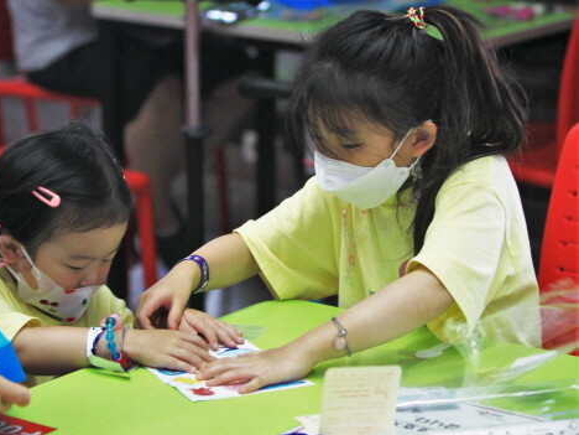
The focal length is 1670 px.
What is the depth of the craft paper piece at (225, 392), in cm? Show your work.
Edge pixels: (148, 368), (312, 384)
Actual span ≈ 21.7 cm
Span in the image = sqrt((312 - 148)^2 + (384 - 368)^2) = 165 px
Depth = focal length * actual span / span in the image = 1670 * 21.7 / 165 = 219.6 cm
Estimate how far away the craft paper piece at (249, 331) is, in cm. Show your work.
Edge pixels: (233, 325), (265, 328)
Actual span ≈ 4.7 cm
Span in the image = sqrt((265 - 233)^2 + (328 - 325)^2) = 32 px
Depth = focal length * actual span / span in the image = 1670 * 4.7 / 32 = 245.3 cm
